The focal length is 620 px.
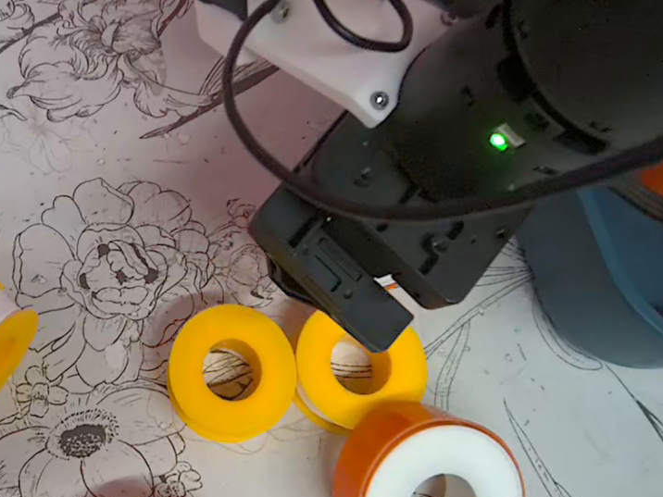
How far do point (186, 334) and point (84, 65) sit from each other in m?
0.17

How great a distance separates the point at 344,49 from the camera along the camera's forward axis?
21.2 centimetres

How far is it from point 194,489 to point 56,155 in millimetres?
181

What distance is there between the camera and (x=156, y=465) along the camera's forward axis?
28.7 cm

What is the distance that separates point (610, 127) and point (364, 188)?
0.08 metres

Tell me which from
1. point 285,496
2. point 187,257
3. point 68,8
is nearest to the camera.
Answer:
point 285,496

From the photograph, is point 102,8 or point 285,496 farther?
point 102,8

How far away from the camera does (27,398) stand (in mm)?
277

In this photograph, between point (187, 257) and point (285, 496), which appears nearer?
point (285, 496)

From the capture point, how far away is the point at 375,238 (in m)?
0.22

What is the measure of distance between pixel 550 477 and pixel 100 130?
275 mm

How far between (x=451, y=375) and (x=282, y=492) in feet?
0.33

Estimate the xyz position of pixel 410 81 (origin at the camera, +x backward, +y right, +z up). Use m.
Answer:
(-0.209, 0.020, 0.046)

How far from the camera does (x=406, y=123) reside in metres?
0.21

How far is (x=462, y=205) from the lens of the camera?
0.633 ft

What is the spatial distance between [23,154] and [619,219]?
312mm

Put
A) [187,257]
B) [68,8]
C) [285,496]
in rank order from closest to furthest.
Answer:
[285,496] → [187,257] → [68,8]

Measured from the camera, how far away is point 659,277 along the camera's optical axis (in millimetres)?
382

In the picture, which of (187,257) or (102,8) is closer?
(187,257)

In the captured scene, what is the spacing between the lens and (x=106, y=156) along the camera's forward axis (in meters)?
0.33

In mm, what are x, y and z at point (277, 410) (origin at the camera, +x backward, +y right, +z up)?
(-288, -26, -69)

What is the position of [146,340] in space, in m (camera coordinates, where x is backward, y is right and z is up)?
(-0.303, -0.092, -0.043)

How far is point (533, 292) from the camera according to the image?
368 millimetres
